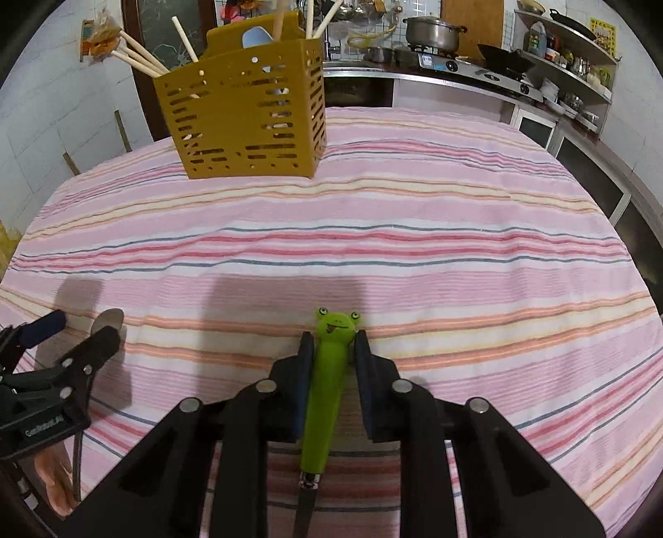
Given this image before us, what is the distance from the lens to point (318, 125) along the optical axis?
209mm

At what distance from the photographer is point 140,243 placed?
17.8 cm

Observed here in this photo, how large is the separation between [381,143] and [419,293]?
0.190 meters

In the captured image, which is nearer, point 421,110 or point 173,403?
point 173,403

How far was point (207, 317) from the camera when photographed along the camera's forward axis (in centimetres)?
13.6

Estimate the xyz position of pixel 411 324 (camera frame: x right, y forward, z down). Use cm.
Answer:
(4.2, 13.0, 2.8)

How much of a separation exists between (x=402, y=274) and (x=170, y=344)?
14.6cm

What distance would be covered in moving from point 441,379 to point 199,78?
10.97 inches

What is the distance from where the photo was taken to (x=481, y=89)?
0.693m

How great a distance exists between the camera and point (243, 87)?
0.522 feet

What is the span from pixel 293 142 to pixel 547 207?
0.849 ft

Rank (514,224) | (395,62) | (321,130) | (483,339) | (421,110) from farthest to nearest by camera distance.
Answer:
(395,62) > (421,110) > (321,130) > (514,224) > (483,339)

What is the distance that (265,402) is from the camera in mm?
70

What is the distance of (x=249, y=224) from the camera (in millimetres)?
179

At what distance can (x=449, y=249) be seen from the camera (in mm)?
158

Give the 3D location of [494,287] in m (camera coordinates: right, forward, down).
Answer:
(0.102, 0.138, 0.010)

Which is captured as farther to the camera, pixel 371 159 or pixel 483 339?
pixel 371 159

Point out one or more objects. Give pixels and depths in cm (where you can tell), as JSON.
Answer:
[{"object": "yellow perforated utensil holder", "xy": [244, 113], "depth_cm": 18.0}, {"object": "pot", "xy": [432, 32]}, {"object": "green frog-headed utensil", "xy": [330, 372], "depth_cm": 10.6}]
